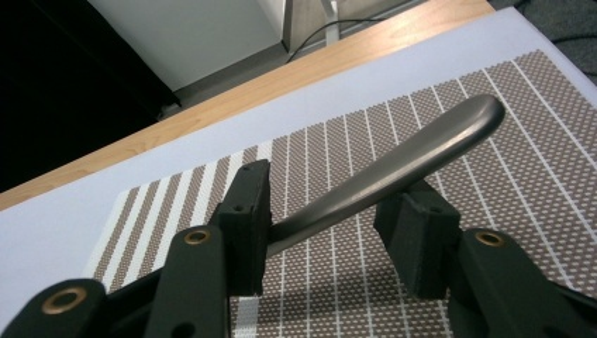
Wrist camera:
Query: Assess if the spot at pixel (386, 135) is at a larger distance from the camera than the spot at pixel (420, 278). (Y/N)
Result: Y.
Query: Please verify whether the lens is less than 400 mm from the spot at pixel (463, 16). (Y/N)
Result: Y.
Query: Camera-to-spot at pixel (140, 244) range (millimeters)?
Result: 207 mm.
